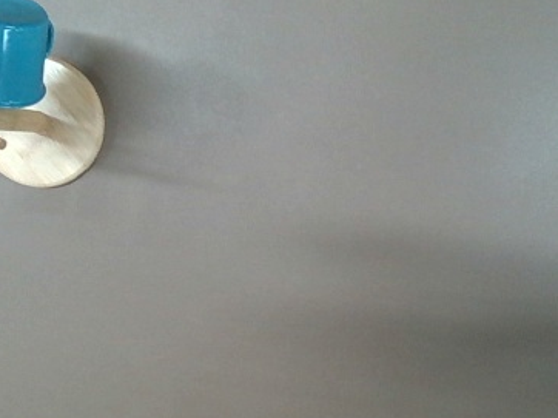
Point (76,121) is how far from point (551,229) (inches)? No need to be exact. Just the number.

20

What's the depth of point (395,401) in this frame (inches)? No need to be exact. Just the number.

25

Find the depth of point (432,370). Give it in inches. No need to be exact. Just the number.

25

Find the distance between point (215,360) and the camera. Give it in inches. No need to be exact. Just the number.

25

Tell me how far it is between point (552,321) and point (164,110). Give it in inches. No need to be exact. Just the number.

18

